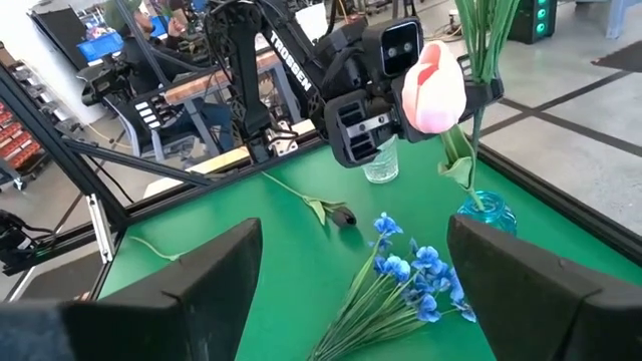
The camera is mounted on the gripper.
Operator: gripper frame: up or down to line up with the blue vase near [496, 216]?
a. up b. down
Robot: b.
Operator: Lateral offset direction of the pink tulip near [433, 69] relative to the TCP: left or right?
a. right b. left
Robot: a.
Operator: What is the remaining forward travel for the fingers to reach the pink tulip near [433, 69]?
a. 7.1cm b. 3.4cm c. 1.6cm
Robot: a.
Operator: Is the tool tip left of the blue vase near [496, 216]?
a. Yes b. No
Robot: a.
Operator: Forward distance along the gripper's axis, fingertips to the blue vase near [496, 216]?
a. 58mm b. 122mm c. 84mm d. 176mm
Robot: d.
